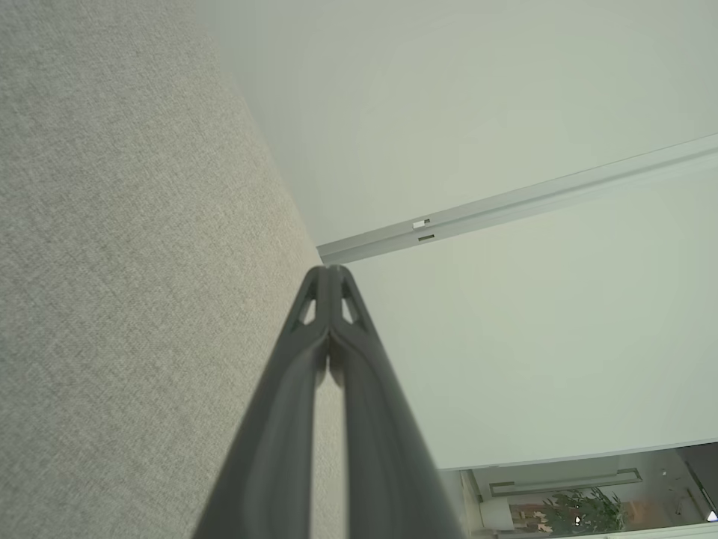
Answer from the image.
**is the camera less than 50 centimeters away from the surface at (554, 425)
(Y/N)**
N

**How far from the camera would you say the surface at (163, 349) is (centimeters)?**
Somewhere near 17.5 centimeters.

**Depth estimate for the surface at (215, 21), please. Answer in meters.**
Somewhere near 0.563 meters.

